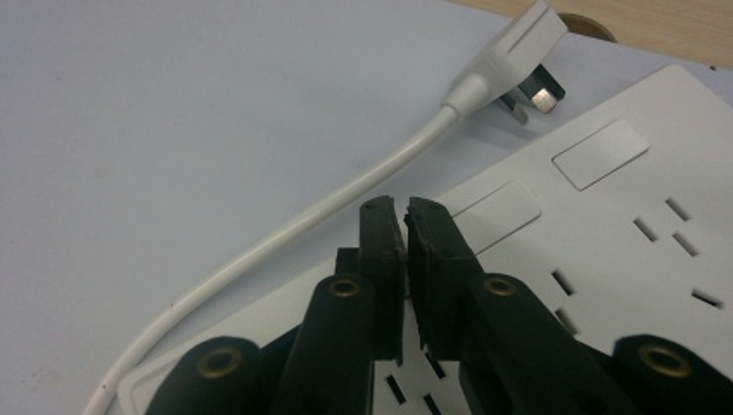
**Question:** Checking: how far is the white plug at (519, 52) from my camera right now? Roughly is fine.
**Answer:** approximately 13 cm

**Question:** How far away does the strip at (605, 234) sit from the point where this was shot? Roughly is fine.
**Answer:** approximately 11 cm

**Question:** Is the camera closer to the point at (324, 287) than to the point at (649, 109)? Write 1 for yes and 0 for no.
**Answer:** 1

